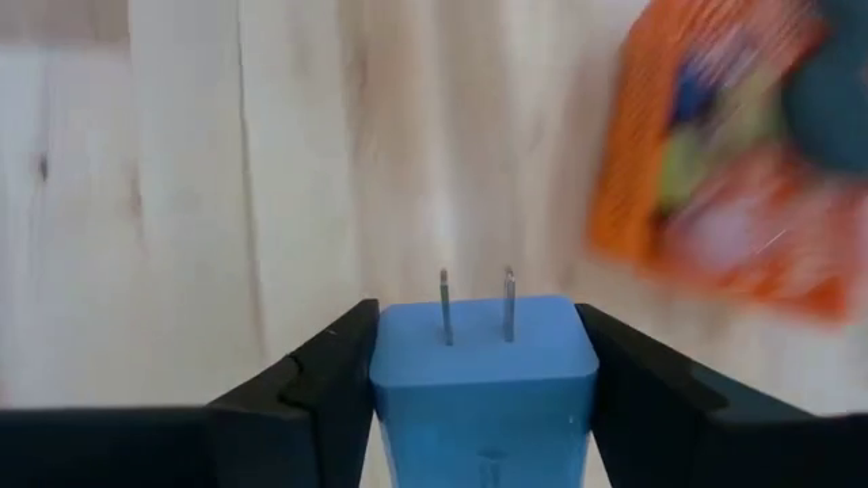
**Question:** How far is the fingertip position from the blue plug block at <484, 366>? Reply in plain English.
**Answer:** Straight-line range from the fingertips to the blue plug block at <484, 366>: 26 mm.

